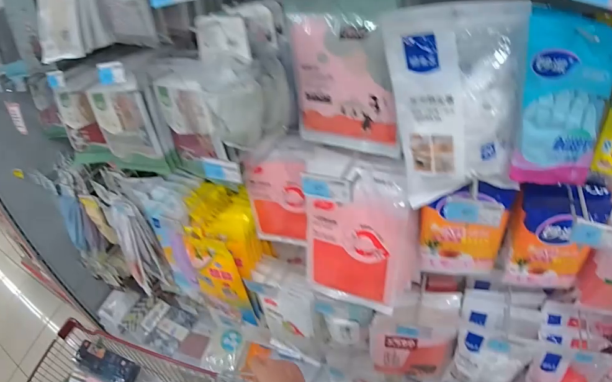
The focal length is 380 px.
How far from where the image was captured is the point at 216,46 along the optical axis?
0.602 m

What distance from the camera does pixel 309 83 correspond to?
2.141 ft

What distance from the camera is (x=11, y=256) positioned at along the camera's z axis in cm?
250.4

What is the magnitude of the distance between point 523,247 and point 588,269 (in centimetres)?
16.9

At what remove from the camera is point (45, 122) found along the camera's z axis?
1376 mm

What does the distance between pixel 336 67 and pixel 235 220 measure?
541 mm

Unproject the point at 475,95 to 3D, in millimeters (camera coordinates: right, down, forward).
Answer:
(237, -138, 491)

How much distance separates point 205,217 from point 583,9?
1035 millimetres

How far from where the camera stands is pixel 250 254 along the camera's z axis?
1043 millimetres

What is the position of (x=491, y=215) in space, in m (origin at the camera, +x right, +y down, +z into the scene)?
(0.256, 0.033, 0.483)

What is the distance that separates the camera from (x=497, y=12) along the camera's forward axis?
0.436 m

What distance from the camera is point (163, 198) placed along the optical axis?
1111 millimetres

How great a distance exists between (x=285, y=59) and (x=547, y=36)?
435mm

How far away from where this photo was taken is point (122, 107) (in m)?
0.915

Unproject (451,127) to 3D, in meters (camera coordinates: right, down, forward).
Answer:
(0.210, -0.094, 0.520)

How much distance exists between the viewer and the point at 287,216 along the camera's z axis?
1160 mm

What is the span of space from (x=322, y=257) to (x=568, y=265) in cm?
64.0
